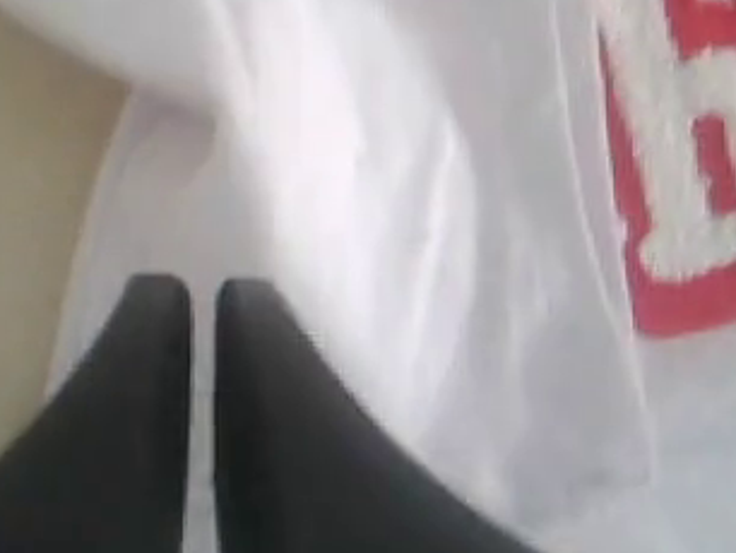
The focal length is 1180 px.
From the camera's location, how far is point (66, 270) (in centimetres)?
20.4

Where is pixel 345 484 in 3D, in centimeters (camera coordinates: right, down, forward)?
(-0.2, 1.4, 8.5)

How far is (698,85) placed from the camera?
0.26m

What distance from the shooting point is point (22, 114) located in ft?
0.66

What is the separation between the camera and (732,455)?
25.4 cm

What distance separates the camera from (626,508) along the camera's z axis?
0.24 meters

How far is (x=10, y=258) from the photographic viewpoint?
20.0 cm

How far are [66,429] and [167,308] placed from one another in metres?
0.03

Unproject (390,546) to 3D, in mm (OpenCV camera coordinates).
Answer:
(1, 16, 77)

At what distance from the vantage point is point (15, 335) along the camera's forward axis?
0.20m

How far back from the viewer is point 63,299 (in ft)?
0.67

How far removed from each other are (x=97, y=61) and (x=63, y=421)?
12.2 cm

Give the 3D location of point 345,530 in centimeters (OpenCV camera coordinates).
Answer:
(-0.2, 1.6, 7.9)

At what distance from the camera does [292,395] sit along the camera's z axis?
0.327 ft
